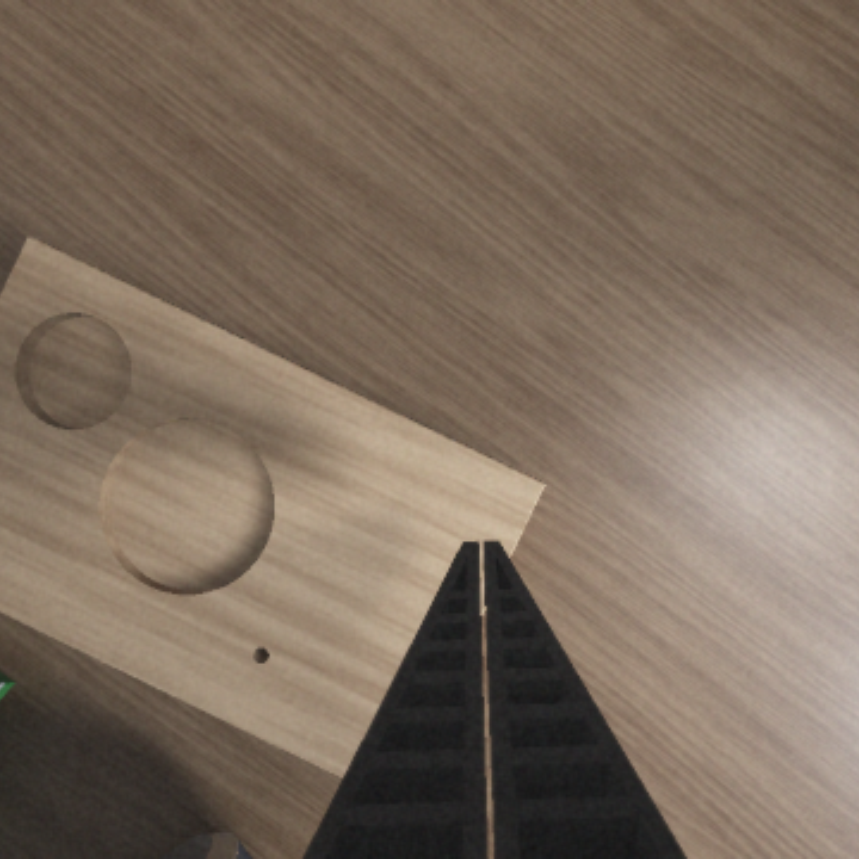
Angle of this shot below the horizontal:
86 degrees
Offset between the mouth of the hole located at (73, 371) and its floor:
0.005 m
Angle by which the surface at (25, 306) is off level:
0 degrees
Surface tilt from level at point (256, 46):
0 degrees
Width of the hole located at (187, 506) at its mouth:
0.046 m
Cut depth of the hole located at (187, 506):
0.005 m
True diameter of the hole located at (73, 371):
0.031 m
